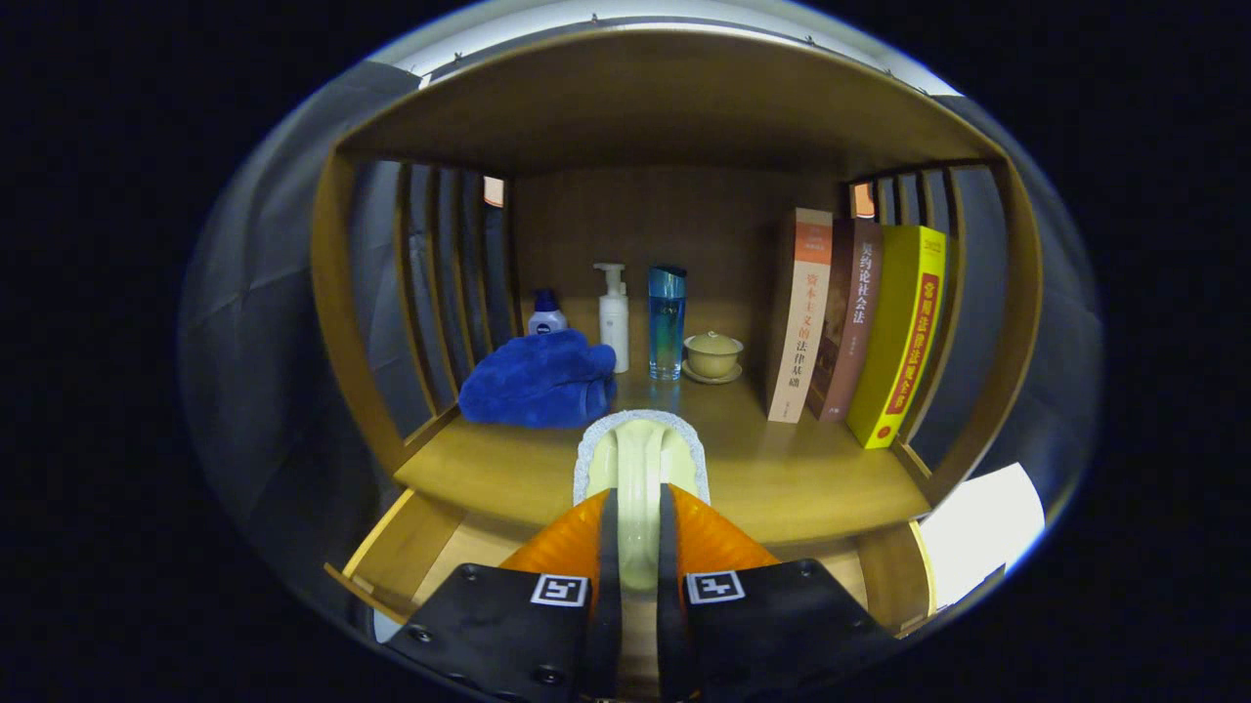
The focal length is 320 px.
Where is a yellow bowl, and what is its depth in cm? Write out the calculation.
Pixel: (714, 350)
Edge pixels: (684, 346), (736, 363)
Apparent size = √((736 − 684)² + (363 − 346)²) = 55 px
Physical size ≈ 7.9 cm
Depth = focal length × physical size / apparent size = 320 × 7.9 / 55 = 46.0 cm
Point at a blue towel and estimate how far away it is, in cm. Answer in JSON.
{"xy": [540, 384], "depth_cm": 34.9}
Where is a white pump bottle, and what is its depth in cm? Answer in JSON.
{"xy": [614, 304], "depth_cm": 46.4}
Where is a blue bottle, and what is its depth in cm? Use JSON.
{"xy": [667, 276], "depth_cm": 40.7}
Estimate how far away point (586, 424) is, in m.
0.37
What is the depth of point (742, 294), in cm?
47.2
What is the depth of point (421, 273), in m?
0.30
